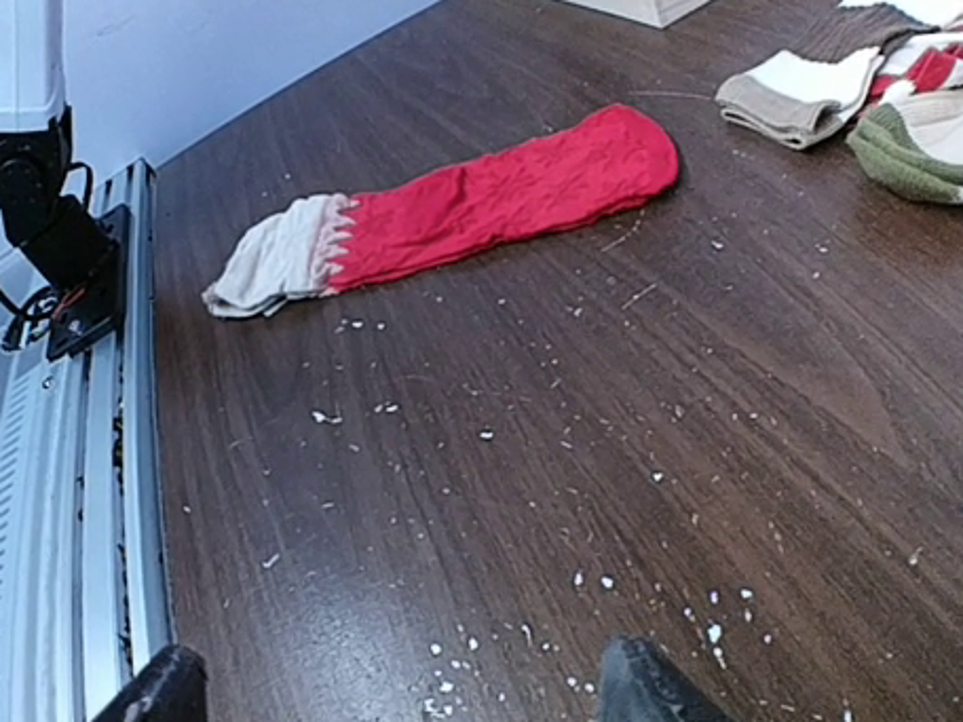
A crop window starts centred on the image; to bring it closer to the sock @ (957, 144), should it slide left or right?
Right
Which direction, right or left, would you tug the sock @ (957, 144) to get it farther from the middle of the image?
Right
